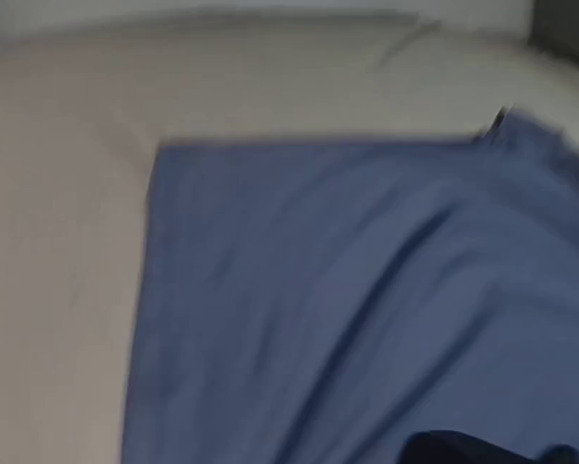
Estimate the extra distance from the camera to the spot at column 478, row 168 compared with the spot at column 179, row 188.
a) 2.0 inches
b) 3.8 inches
b) 3.8 inches
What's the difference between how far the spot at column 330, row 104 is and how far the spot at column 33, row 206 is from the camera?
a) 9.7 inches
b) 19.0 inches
a) 9.7 inches
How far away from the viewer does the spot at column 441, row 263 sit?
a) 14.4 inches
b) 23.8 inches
a) 14.4 inches
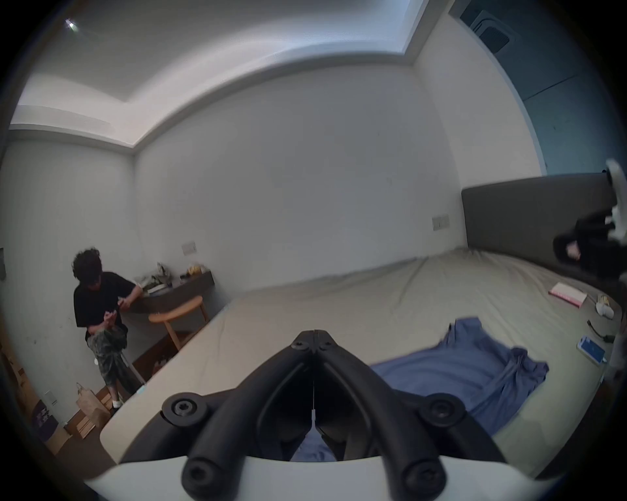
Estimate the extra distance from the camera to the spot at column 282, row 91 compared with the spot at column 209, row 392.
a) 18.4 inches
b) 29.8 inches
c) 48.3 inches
b) 29.8 inches
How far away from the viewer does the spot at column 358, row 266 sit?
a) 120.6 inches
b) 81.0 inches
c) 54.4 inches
c) 54.4 inches
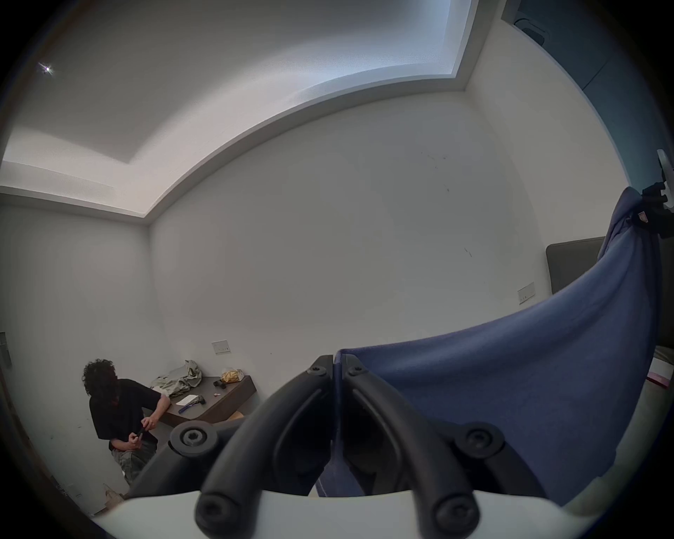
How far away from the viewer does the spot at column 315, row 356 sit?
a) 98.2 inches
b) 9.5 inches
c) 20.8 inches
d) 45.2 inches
d) 45.2 inches
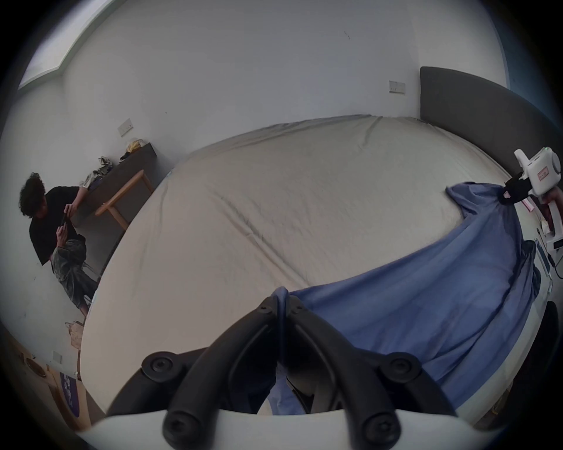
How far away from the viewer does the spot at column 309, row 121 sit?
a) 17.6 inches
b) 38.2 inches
b) 38.2 inches
